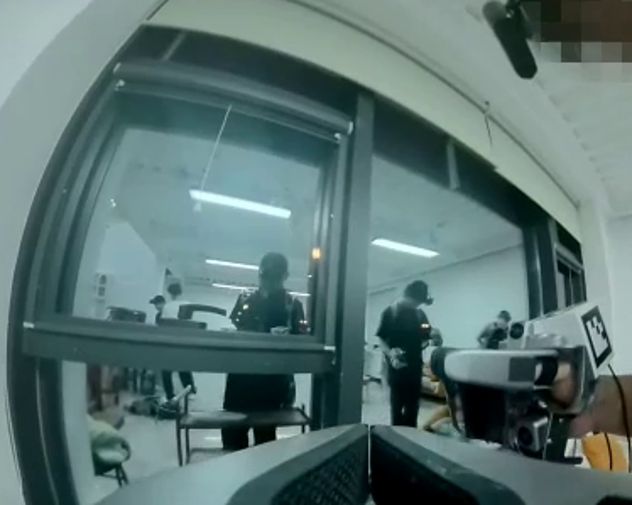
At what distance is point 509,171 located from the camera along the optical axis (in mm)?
1319

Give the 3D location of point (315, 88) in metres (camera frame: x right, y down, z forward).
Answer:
(-0.022, -0.665, 0.991)

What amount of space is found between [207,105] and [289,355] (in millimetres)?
828

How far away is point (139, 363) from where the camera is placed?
1.765ft

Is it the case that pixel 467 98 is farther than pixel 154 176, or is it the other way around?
pixel 467 98

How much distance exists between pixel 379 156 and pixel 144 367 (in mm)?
1359

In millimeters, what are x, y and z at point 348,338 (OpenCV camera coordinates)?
(92, 249, 703)

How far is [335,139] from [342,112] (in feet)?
0.492

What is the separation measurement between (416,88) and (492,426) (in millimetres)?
1429

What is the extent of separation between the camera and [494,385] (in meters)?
0.136

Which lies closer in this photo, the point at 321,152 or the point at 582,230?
the point at 321,152

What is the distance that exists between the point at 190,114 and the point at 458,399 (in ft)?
3.449

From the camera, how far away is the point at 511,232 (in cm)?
178.3

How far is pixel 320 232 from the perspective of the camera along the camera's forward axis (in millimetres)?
895

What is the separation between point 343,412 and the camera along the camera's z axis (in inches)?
24.84

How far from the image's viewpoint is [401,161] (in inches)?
54.86

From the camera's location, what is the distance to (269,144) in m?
0.964

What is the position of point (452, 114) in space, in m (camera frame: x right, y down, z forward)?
(0.689, -0.780, 1.209)

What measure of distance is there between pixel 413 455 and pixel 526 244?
230.1 centimetres

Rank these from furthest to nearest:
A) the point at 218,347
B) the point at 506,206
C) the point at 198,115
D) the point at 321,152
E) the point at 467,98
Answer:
the point at 506,206 → the point at 467,98 → the point at 321,152 → the point at 198,115 → the point at 218,347

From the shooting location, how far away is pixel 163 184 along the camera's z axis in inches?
35.42

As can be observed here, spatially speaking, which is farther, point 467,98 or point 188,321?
point 467,98

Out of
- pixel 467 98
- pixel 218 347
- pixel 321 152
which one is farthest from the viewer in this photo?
pixel 467 98
